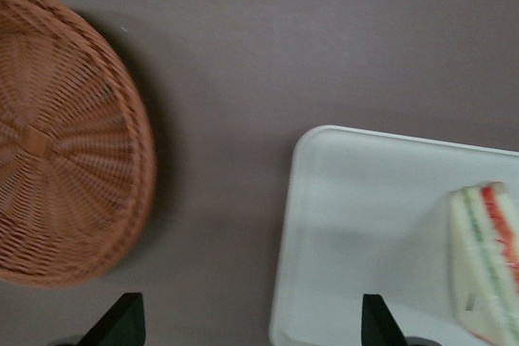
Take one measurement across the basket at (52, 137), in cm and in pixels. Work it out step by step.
Real span ≈ 26.3 cm
Edges: (65, 7), (65, 285)
Span in pixels = 285 − 7 = 278 px
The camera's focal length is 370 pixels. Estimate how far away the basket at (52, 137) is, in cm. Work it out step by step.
Distance = focal length × real span ÷ span in pixels = 370 × 26.3 ÷ 278 = 35.0 cm
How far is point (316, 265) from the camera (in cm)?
39.3
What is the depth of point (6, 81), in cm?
38.0
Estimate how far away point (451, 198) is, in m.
0.358
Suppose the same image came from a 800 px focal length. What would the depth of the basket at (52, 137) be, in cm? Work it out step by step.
Distance = focal length × real span ÷ span in pixels = 800 × 26.3 ÷ 278 = 75.7 cm
